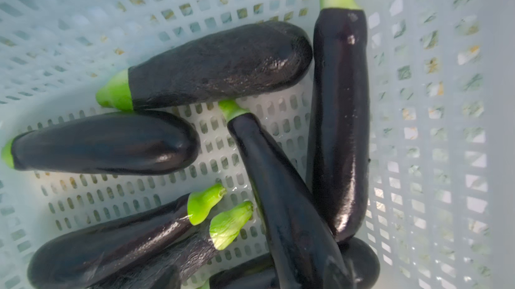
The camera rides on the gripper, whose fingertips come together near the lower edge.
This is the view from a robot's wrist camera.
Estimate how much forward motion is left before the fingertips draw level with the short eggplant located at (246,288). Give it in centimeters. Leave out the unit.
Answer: 4
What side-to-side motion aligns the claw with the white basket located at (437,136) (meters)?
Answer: right 0.10
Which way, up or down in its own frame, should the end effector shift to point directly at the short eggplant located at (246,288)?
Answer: down
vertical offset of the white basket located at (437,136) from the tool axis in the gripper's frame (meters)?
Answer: up 0.05
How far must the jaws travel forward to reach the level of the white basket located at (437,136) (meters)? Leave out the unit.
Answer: 0.04
